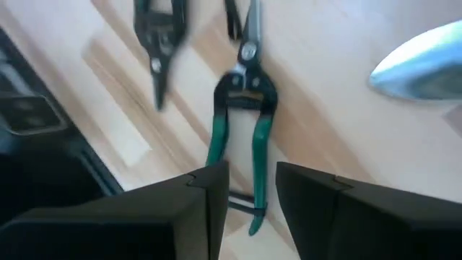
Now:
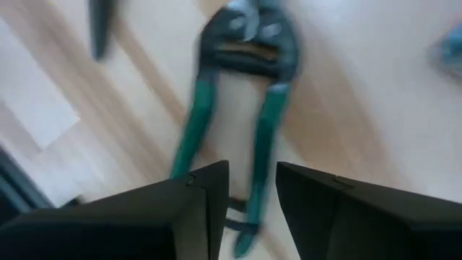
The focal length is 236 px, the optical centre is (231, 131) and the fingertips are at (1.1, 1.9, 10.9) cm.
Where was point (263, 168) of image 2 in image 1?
[262, 168]
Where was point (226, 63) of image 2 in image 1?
[233, 105]
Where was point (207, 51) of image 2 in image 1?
[219, 99]
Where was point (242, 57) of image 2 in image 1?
[242, 100]
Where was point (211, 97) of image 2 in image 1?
[226, 127]
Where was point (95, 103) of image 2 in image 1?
[159, 139]
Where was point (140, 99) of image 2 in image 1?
[185, 134]
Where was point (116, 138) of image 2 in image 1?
[172, 159]
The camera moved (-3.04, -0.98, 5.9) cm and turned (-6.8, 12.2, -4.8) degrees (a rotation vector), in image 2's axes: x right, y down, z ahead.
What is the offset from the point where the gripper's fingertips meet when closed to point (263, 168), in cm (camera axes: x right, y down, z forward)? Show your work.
In image 1: (262, 168)
Lens distortion: small
With the camera's turn undone = (262, 168) rotated by (6.8, -12.2, 4.8) degrees = (209, 140)
Shift in x = 209 − 263 = -54 px
Pixels from centre = 209 − 231 = -22 px
Depth = (focal length × move right − pixels from centre × move ahead) / shift = (236 × (-3.04) − (-22) × 5.9) / (-54) = (-717.44 − (-129.8)) / (-54) = -587.64 / (-54) = 10.9 cm
Right of the camera = (x − centre x) × depth / focal length = (263 − 231) × 10.9 / 236 = 1.5 cm
Down from the camera = (y − centre y) × depth / focal length = (168 − 131) × 10.9 / 236 = 1.7 cm
Offset = (right, down, depth) − fingertips = (1.5, 1.7, 10.9) − (1.1, 1.9, 10.9) = (0.4, -0.2, 0.0) cm
Between the fingers? yes
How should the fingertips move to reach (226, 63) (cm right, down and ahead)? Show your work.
In image 1: (233, 105)
Lens distortion: small
With the camera's turn undone = (233, 105) rotated by (6.8, -12.2, 4.8) degrees = (185, 73)
Shift in x = 185 − 226 = -41 px
Pixels from centre = 185 − 231 = -46 px
Depth = (focal length × move right − pixels from centre × move ahead) / shift = (236 × (-3.04) − (-46) × 5.9) / (-41) = (-717.44 − (-271.4)) / (-41) = -446.04 / (-41) = 10.9 cm
Right of the camera = (x − centre x) × depth / focal length = (226 − 231) × 10.9 / 236 = -0.2 cm
Down from the camera = (y − centre y) × depth / focal length = (63 − 131) × 10.9 / 236 = -3.1 cm
Offset = (right, down, depth) − fingertips = (-0.2, -3.1, 10.9) − (1.1, 1.9, 10.9) = (-1.3, -5.0, 0.0) cm
Between the fingers? no
